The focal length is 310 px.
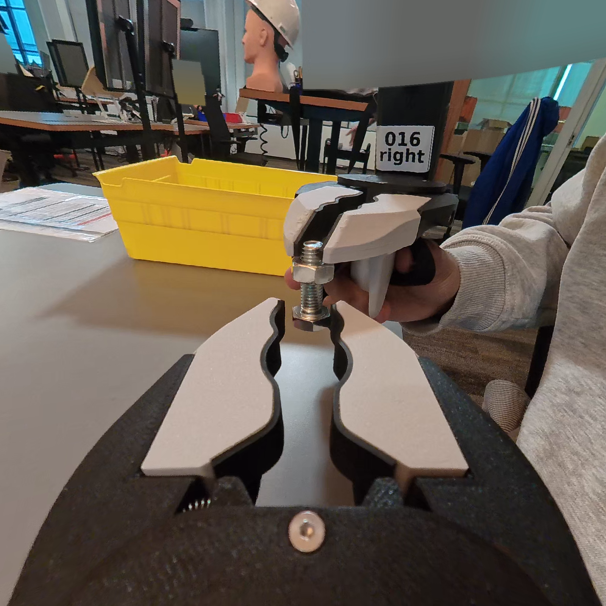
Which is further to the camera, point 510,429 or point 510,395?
point 510,395

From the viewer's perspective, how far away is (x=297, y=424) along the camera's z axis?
0.691 feet

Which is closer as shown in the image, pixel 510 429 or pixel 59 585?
pixel 59 585

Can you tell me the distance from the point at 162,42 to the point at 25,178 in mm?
1534

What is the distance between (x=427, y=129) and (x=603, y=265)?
0.146 m

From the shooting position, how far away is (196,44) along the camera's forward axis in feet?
16.685

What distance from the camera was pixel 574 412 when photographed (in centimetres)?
18.9

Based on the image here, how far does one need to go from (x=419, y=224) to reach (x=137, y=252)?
37.3 centimetres

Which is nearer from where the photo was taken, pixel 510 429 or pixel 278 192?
pixel 510 429

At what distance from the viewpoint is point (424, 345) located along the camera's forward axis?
152.3 cm

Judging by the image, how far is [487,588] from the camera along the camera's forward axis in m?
0.040

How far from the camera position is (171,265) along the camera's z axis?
1.364ft

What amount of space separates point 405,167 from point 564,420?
20.5 cm

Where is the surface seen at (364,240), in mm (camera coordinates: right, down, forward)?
(25, -25, 124)

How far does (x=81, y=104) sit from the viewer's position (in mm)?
3105

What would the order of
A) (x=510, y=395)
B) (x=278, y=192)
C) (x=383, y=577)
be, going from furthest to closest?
(x=278, y=192), (x=510, y=395), (x=383, y=577)

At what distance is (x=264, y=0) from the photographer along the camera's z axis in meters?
1.457

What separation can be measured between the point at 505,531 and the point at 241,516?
46 mm

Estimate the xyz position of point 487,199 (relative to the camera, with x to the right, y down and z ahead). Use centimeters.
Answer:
(114.6, -63.2, 190.0)

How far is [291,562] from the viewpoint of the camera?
1.73 inches

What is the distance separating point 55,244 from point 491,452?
55.1 cm

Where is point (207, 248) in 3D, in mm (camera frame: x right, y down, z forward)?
(-119, -66, 392)

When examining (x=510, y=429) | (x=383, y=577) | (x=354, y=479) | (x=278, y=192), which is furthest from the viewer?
(x=278, y=192)
